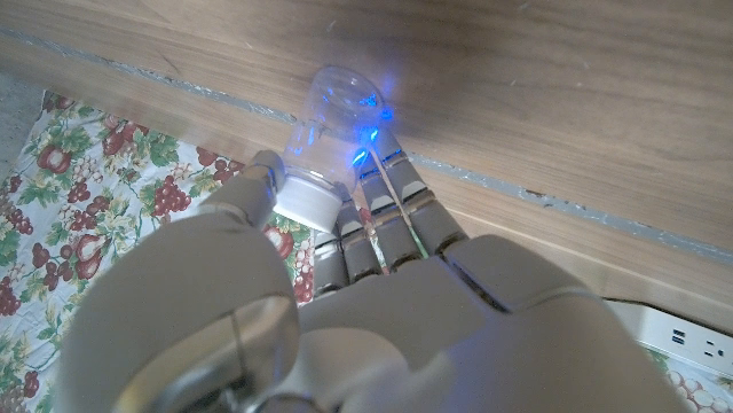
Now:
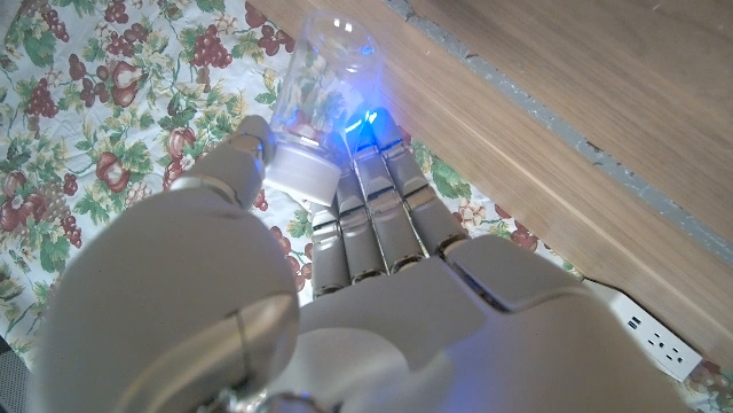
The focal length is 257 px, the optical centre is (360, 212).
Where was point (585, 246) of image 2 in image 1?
[584, 271]
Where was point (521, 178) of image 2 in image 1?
[489, 228]
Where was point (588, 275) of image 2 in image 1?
[605, 295]
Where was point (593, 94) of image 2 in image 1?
[506, 154]
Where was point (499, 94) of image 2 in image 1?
[428, 170]
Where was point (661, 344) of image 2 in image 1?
[720, 352]
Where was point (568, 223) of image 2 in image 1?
[555, 255]
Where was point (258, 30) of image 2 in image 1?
[211, 166]
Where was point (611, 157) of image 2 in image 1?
[556, 198]
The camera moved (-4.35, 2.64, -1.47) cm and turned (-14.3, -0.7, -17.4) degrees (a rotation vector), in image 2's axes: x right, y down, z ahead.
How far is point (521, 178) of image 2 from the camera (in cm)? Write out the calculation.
Match in image 1: (489, 228)
Lens distortion: small
Corrected for the turn = (489, 228) rotated by (14.3, 0.7, 17.4) degrees = (491, 203)
Disparity in x = 491 − 521 = -30 px
Pixels from centre = 491 − 360 = 131 px
Depth = (focal length × move right − pixels from centre × move ahead) ÷ disparity = (257 × (-4.35) − 131 × (-1.47)) ÷ (-30) = (-1117.95 − (-192.57)) ÷ (-30) = -925.38 ÷ (-30) = 30.8 cm
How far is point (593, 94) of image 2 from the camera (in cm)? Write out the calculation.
Match in image 1: (506, 154)
Lens distortion: small, but non-square pixels can throw off triangulation
Estimated depth ≈ 15.9 cm
